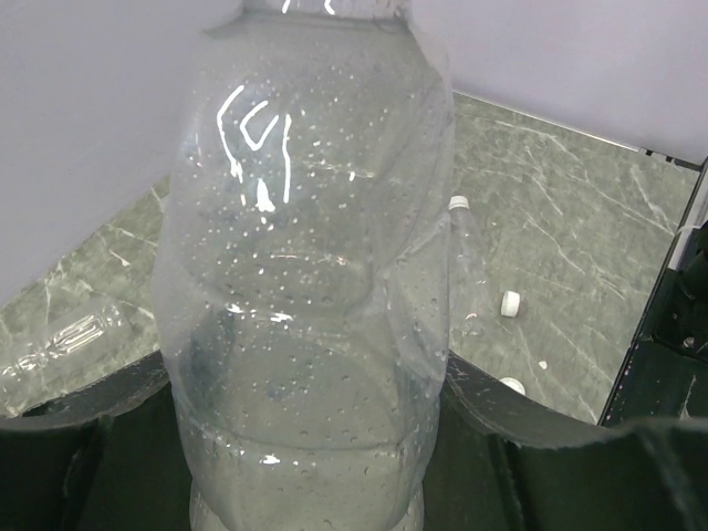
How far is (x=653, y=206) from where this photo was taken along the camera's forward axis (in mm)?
695

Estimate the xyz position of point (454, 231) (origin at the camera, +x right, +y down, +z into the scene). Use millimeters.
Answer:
(138, -47, 668)

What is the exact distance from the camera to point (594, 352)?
560 mm

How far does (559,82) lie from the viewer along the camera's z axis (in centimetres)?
81.9

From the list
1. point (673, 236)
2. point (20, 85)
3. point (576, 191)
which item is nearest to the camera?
point (20, 85)

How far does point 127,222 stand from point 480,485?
0.750m

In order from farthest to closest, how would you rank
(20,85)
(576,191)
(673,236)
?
(576,191) > (673,236) > (20,85)

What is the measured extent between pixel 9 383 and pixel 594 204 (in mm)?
807

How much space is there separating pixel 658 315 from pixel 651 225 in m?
0.159

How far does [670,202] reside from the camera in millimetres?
698

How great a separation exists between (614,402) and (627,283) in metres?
0.170

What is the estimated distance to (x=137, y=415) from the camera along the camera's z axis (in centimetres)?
7.6

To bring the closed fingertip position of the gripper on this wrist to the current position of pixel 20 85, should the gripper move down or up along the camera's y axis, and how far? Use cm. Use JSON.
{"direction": "up", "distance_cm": 23.2}

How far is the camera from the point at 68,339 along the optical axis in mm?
571

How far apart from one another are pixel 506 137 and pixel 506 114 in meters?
0.065

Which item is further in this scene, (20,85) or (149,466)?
(20,85)

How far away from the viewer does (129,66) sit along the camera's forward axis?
0.652m

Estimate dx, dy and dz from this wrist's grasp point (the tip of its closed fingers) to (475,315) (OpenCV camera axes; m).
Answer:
(0.160, 0.044, 0.444)

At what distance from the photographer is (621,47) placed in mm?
729

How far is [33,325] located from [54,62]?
0.337 meters

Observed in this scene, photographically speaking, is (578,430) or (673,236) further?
(673,236)

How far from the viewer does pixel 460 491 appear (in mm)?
79

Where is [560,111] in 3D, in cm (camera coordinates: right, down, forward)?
(36.3, -27.2, 85.4)

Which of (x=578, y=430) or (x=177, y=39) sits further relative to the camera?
(x=177, y=39)

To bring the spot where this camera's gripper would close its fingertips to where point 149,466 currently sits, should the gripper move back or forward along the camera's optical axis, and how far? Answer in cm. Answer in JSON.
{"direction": "back", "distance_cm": 6.8}

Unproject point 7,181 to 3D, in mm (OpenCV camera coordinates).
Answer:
(-437, -105, 580)

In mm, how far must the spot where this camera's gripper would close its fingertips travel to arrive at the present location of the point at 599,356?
509
